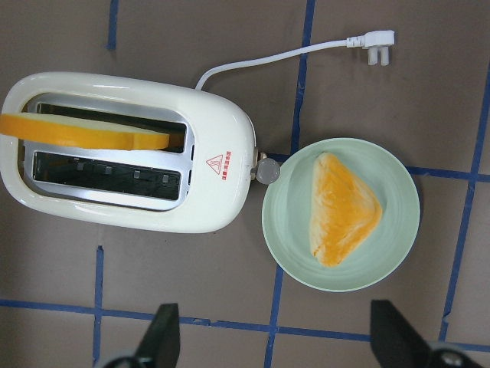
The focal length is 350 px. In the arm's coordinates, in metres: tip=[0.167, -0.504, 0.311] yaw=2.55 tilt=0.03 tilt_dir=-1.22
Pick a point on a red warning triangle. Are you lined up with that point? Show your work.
Red warning triangle: at (215, 162)
Where the gripper would land: (261, 212)
Error right in the picture ≈ -0.042 m
Error up in the picture ≈ 0.066 m
Picture right, in the arm's axes = (cos(yaw), sin(yaw)) = (cos(2.55), sin(2.55)) = (-0.830, 0.558)
Picture up, in the arm's axes = (-sin(yaw), cos(yaw)) = (-0.558, -0.830)
Move = error right · picture right + error up · picture up = -0.042 · (-0.830, 0.558) + 0.066 · (-0.558, -0.830) = (-0.002, -0.078) m
Goal = tip + move = (0.167, -0.504) + (-0.002, -0.078) = (0.165, -0.582) m
Distance to move = √((-0.002)² + (-0.078)²) = 0.078 m
Lined up (within 0.02 m)? 0.078 ≥ 0.02, so no
